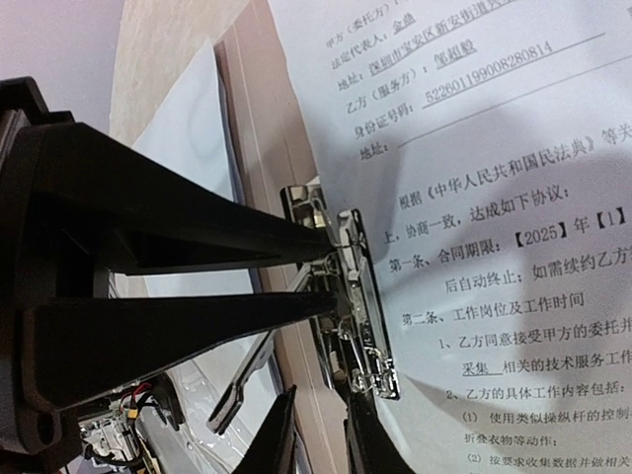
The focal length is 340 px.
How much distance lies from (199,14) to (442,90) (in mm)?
184

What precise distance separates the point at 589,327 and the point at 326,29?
12.6 cm

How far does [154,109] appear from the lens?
251mm

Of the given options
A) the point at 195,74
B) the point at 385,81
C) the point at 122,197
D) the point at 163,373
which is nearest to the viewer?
the point at 122,197

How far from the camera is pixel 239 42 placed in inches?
5.94

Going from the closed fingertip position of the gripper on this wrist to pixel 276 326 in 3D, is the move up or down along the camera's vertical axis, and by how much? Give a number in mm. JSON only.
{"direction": "up", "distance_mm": 30}

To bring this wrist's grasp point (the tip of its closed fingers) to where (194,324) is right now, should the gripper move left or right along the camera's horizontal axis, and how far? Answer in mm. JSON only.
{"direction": "left", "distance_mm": 28}

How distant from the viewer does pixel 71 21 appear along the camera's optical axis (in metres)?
0.340

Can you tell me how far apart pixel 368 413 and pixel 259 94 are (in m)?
0.134

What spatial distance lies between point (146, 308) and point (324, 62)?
99mm

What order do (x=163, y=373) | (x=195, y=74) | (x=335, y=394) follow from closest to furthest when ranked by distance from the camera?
(x=335, y=394), (x=195, y=74), (x=163, y=373)

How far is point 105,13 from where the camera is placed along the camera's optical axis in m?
0.372

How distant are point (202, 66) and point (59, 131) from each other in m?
0.138

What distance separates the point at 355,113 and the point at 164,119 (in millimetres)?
184

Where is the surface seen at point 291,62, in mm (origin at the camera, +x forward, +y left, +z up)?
(123, 10, 69)

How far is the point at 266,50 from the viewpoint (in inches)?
5.39

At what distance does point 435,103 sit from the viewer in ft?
0.282

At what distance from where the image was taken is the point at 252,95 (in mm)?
148

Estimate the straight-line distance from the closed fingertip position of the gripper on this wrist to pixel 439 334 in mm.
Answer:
43

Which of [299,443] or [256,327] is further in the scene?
[299,443]

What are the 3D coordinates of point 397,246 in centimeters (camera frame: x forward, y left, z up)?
(10.2, -2.5, -0.3)

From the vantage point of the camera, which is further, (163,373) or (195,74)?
(163,373)

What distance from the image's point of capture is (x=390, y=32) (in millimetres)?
91

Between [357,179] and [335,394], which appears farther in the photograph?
[335,394]

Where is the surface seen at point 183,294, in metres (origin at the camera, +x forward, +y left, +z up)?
(0.233, 0.099, -0.044)

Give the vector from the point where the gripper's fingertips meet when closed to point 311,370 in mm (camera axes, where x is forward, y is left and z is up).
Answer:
(49, 4, -7)

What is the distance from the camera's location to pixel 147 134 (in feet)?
0.857
